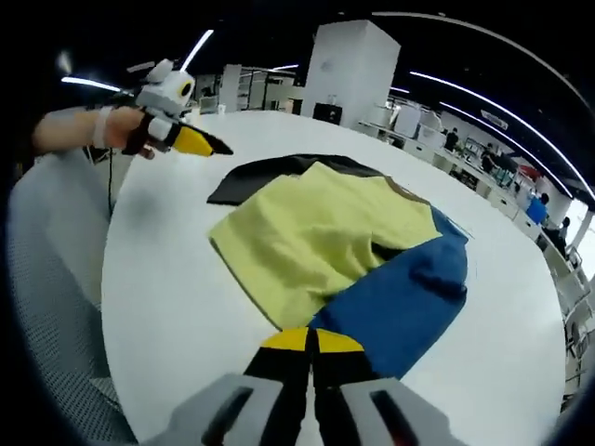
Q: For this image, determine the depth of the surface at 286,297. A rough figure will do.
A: The surface at 286,297 sits about 16 cm away.
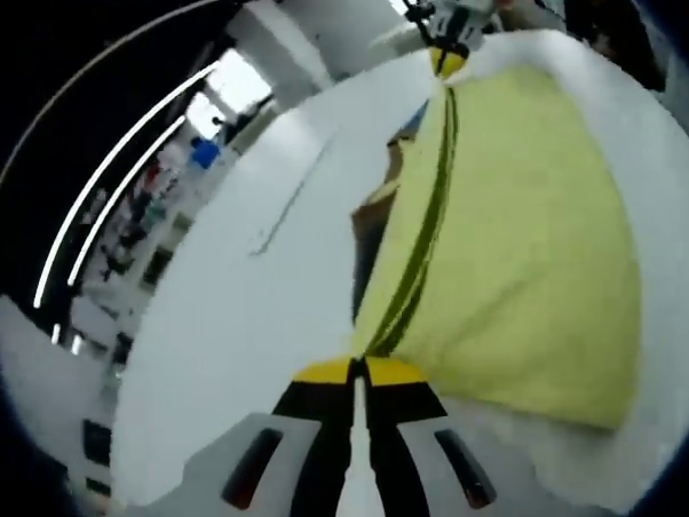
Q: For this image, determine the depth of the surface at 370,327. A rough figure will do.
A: The surface at 370,327 sits about 14 cm away.
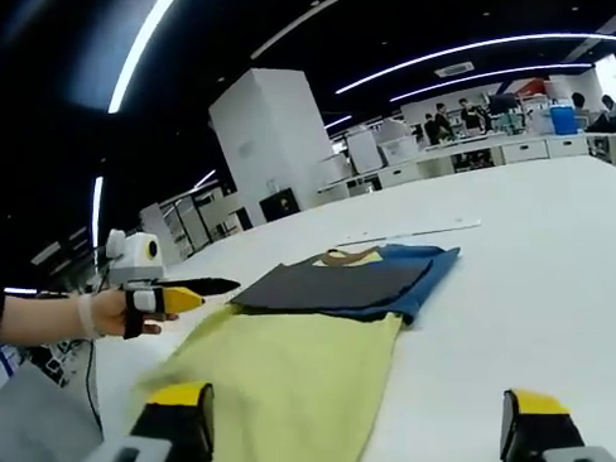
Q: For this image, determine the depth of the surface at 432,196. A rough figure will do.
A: The surface at 432,196 sits about 67 cm away.
